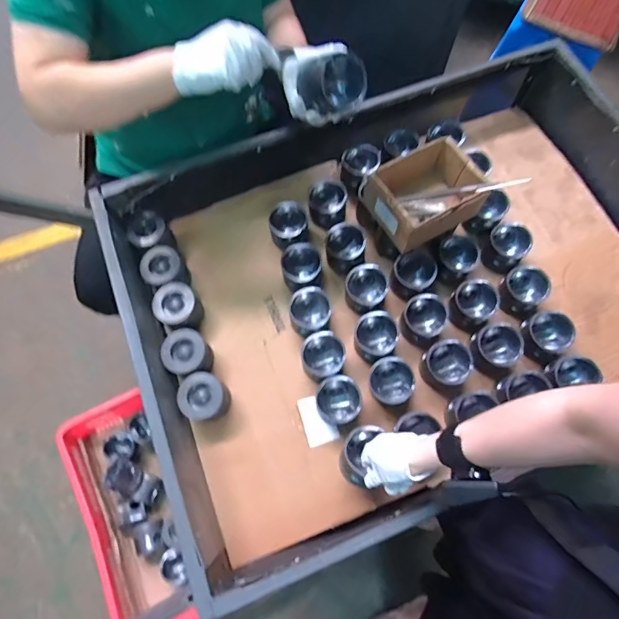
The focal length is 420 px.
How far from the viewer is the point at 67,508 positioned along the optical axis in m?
1.28

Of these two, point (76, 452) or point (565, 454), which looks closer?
point (565, 454)

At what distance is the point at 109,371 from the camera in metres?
1.48

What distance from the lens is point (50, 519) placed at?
1.24 metres

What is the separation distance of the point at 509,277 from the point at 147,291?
73.0cm

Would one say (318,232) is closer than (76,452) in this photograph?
Yes

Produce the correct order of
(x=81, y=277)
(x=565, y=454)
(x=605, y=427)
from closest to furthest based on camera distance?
(x=605, y=427) < (x=565, y=454) < (x=81, y=277)

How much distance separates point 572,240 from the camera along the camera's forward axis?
3.057 ft

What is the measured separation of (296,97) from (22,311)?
151.7cm

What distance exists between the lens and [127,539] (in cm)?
116.6

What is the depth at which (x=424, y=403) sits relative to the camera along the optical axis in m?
0.83

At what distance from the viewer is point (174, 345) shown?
803mm

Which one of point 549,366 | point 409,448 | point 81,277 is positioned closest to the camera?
point 409,448

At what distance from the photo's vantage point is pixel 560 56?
903 mm

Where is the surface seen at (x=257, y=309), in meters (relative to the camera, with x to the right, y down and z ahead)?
(-0.112, 0.001, 0.903)

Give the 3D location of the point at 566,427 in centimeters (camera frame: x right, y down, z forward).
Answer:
(24.8, 11.4, 40.7)

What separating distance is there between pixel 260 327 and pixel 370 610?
85.4 cm

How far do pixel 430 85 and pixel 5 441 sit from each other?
1.55m

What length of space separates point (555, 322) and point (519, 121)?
0.54m

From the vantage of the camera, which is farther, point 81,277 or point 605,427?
point 81,277

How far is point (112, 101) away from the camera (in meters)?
0.62

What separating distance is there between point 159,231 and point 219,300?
0.20m

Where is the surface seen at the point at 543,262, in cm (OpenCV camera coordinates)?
(50.9, -10.2, 91.7)
